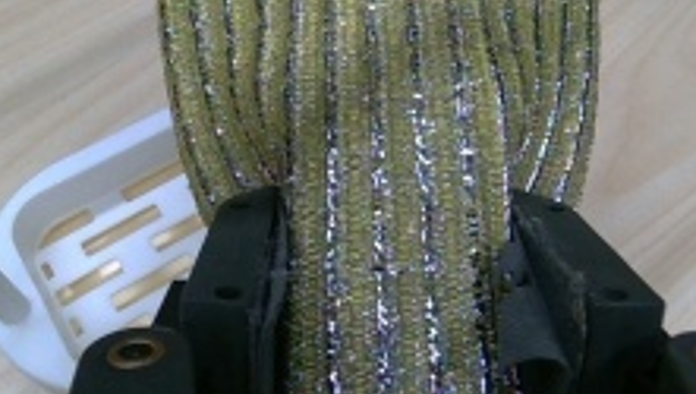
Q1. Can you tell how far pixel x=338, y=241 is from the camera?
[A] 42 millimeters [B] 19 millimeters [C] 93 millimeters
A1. C

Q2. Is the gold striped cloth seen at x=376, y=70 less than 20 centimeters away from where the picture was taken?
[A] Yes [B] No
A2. A

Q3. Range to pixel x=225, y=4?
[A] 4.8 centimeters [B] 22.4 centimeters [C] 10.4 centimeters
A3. C

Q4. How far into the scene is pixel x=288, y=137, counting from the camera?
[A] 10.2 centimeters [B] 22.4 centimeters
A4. A

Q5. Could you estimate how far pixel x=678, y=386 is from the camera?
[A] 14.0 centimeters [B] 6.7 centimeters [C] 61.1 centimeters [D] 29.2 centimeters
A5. B

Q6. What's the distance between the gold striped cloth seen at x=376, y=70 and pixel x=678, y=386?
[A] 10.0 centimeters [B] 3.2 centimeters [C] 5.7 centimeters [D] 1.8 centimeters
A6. C

